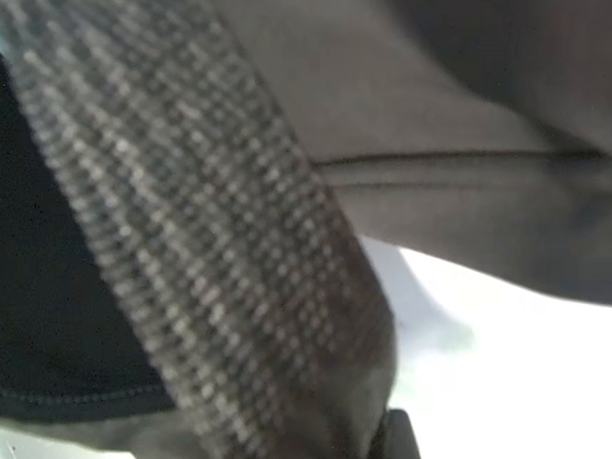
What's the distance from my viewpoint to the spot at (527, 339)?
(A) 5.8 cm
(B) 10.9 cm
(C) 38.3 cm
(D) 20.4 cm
(B) 10.9 cm
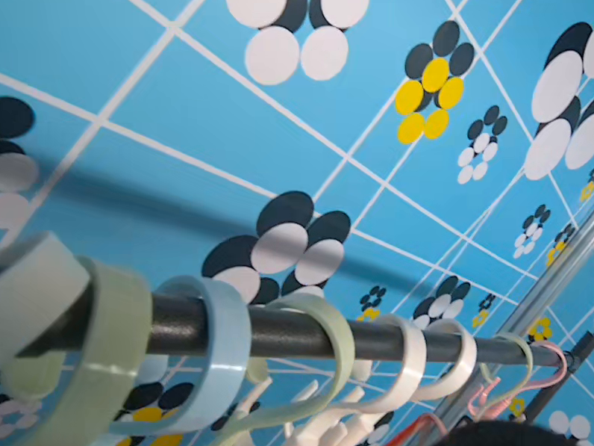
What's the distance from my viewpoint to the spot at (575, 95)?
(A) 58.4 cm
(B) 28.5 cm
(A) 58.4 cm
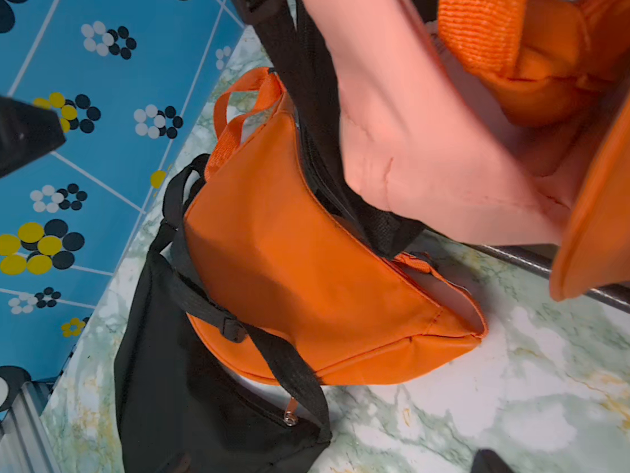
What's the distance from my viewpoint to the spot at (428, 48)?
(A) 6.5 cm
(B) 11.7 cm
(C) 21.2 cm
(B) 11.7 cm
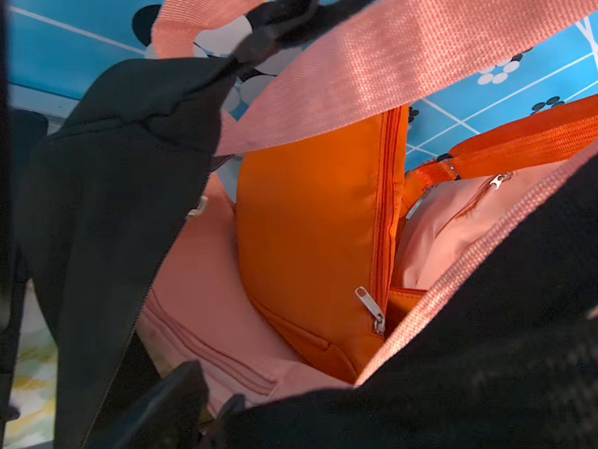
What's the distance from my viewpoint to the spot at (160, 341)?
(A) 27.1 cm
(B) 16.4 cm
(A) 27.1 cm
